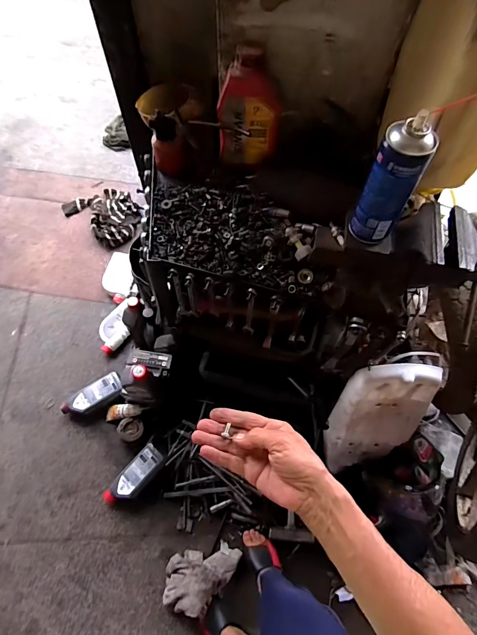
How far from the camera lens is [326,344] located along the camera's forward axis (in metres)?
0.960

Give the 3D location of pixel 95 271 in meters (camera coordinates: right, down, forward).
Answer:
(-0.622, -0.190, 1.602)

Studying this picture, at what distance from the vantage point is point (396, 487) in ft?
3.541

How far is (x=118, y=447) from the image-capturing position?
1.245m

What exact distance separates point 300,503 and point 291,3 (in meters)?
0.741

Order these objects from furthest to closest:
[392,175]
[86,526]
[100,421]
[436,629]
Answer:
[100,421]
[86,526]
[392,175]
[436,629]

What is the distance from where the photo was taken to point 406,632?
30.0 cm

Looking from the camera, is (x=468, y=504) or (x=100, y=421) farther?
(x=100, y=421)

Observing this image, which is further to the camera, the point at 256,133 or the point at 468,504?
the point at 468,504

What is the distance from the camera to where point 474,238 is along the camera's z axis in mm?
579

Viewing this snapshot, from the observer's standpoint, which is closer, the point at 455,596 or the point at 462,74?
the point at 462,74

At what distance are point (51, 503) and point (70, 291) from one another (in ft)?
2.745

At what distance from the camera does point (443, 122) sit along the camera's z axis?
0.564 m

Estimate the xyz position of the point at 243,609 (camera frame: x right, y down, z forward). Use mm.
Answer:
(16, 896, 1048)

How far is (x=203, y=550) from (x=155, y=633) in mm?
250

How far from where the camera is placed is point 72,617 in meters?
1.023

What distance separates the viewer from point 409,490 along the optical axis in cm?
105.4

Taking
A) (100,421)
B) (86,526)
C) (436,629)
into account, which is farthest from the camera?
(100,421)

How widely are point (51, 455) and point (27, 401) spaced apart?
23.0cm

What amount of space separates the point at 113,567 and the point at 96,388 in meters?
0.587

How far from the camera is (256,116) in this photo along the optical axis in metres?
0.721

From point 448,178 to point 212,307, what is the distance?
49.9 centimetres

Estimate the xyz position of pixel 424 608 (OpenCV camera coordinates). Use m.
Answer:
(0.162, 0.255, 0.299)
